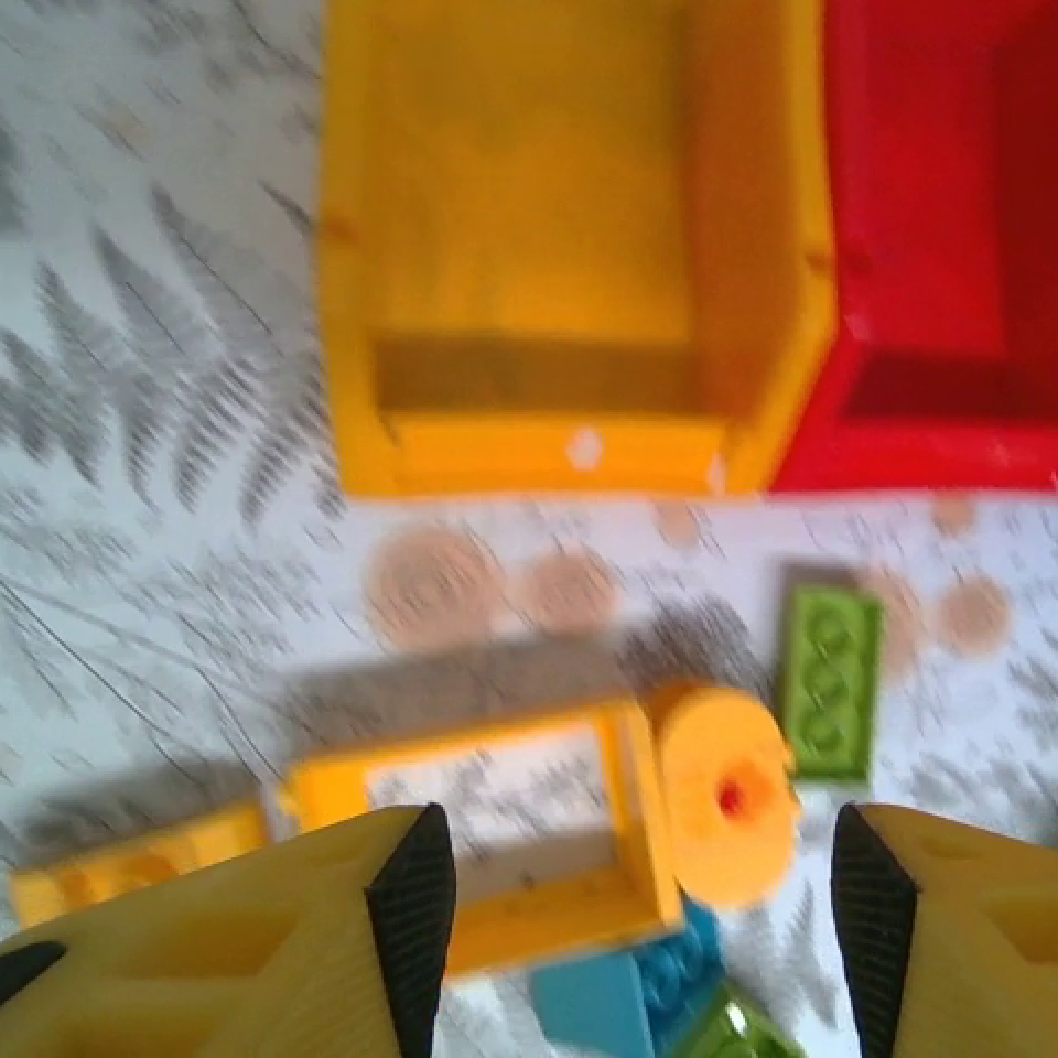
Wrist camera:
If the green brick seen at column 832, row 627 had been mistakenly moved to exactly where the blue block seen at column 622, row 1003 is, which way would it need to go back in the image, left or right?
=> right
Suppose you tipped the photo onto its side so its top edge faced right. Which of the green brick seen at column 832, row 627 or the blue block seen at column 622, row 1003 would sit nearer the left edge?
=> the blue block
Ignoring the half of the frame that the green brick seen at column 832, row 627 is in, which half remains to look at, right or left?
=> left
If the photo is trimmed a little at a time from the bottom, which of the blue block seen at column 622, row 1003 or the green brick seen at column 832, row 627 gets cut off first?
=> the blue block
